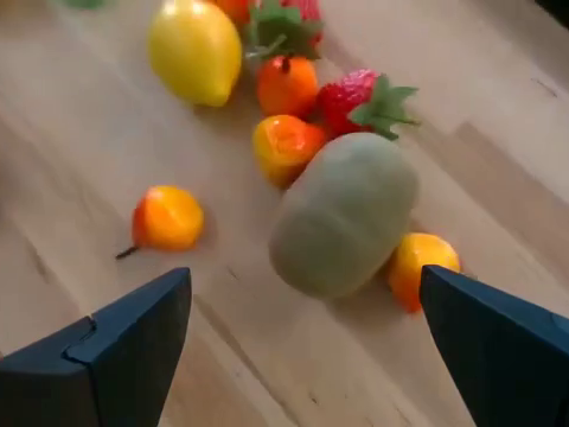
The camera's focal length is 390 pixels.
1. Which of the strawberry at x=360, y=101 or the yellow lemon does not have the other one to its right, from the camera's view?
The strawberry
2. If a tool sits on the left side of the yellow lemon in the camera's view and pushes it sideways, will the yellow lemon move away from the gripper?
No
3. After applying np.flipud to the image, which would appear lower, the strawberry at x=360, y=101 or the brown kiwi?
The strawberry
